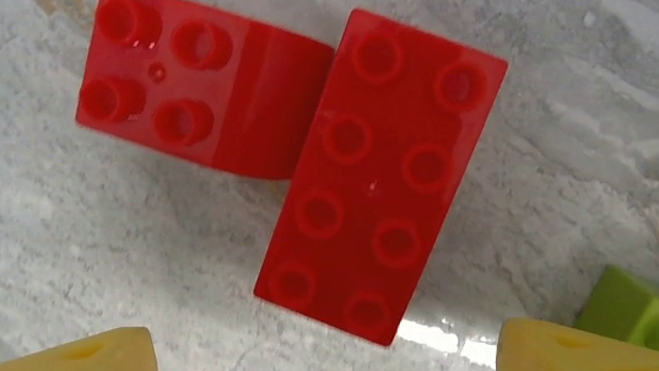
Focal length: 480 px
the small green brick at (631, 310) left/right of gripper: Right.
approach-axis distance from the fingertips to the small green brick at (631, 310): 0.7 centimetres.
